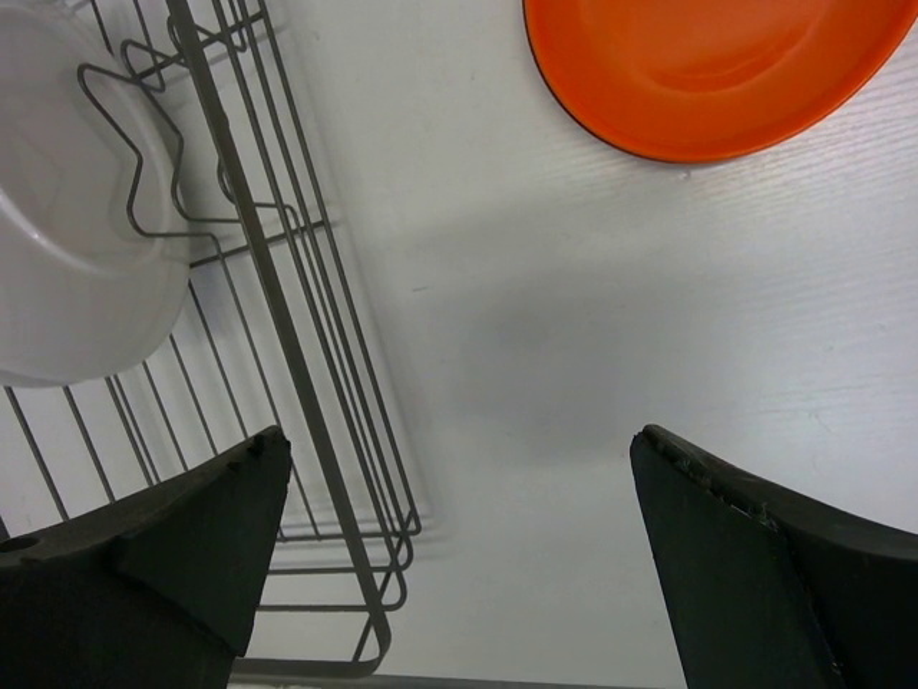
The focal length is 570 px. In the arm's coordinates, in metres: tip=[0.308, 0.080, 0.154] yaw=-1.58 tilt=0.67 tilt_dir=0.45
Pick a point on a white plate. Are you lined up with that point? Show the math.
White plate: at (72, 274)
Where the gripper would land if lowered straight down: (564, 319)
Gap right in the picture ≈ -0.185 m
Gap up in the picture ≈ 0.033 m
Picture right, in the arm's axes = (cos(yaw), sin(yaw)) = (cos(-1.58), sin(-1.58)) = (-0.009, -1.000)
Picture up, in the arm's axes = (-sin(yaw), cos(yaw)) = (1.000, -0.009)
Move = gap right × picture right + gap up × picture up = -0.185 × (-0.009, -1.000) + 0.033 × (1.000, -0.009) = (0.035, 0.185) m
Goal = tip + move = (0.308, 0.080) + (0.035, 0.185) = (0.343, 0.265) m
Distance to move = √(0.035² + 0.185²) = 0.188 m
Lined up (within 0.02 m)? 0.188 ≥ 0.02, so no
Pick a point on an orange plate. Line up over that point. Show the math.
Orange plate: at (703, 73)
Where the gripper would land if lowered straight down: (564, 319)
Gap right in the picture ≈ 0.059 m
Gap up in the picture ≈ 0.113 m
Picture right, in the arm's axes = (cos(yaw), sin(yaw)) = (cos(-1.58), sin(-1.58)) = (-0.009, -1.000)
Picture up, in the arm's axes = (-sin(yaw), cos(yaw)) = (1.000, -0.009)
Move = gap right × picture right + gap up × picture up = 0.059 × (-0.009, -1.000) + 0.113 × (1.000, -0.009) = (0.112, -0.060) m
Goal = tip + move = (0.308, 0.080) + (0.112, -0.060) = (0.420, 0.020) m
Distance to move = √(0.112² + (-0.060)²) = 0.127 m
Already lined up (within 0.02 m)? 0.127 ≥ 0.02, so no
